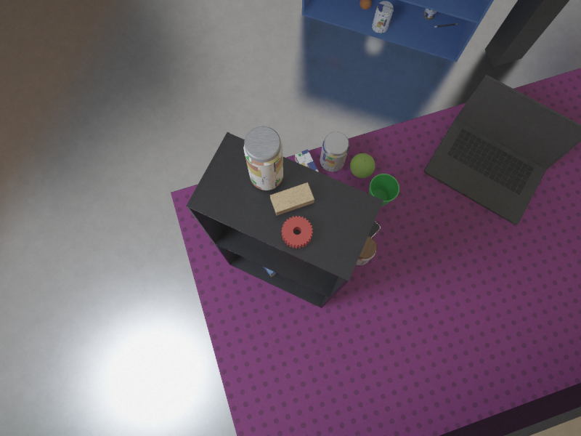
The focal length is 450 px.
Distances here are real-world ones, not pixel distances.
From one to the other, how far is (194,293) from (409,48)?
1.706 m

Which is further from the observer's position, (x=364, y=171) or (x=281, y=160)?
(x=364, y=171)

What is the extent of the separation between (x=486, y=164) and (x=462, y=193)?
0.135m

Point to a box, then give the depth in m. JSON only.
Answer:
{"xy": [292, 198], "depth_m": 0.778}

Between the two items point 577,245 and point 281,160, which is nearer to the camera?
point 281,160

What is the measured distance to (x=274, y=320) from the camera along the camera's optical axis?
135.2 centimetres

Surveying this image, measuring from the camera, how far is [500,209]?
1.438 m

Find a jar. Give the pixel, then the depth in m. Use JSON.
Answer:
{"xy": [334, 151], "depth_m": 1.350}

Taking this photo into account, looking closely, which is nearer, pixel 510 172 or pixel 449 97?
pixel 510 172

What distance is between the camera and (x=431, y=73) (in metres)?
2.382

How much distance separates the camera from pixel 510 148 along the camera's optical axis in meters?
1.490

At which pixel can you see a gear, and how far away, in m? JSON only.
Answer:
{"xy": [299, 226], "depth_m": 0.766}

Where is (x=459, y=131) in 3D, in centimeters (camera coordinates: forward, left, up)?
(151.1, -56.9, 29.0)

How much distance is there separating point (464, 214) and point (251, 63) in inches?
57.65

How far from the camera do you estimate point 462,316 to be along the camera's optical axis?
135.9 cm

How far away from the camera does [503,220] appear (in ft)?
4.727

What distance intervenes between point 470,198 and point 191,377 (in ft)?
4.503

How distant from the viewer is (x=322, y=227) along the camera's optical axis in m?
0.786

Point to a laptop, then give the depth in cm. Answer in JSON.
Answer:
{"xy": [502, 148], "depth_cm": 149.5}

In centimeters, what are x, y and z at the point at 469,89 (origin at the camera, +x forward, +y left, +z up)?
(235.7, -94.2, 67.4)

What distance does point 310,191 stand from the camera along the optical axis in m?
0.782
